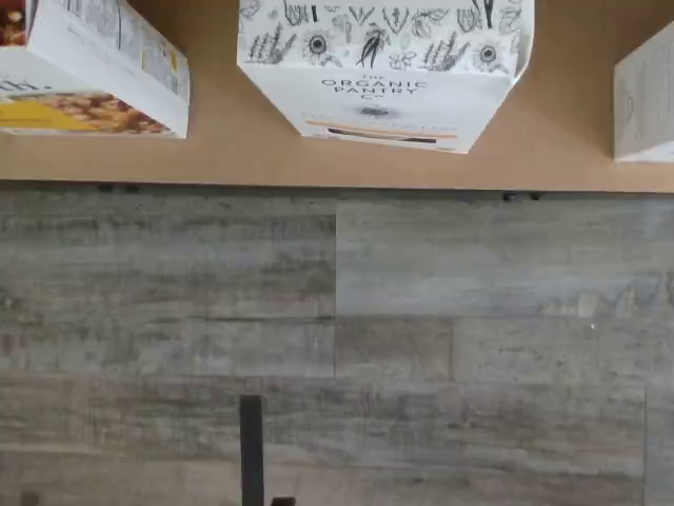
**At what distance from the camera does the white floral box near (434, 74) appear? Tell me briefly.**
The depth is 270 millimetres.

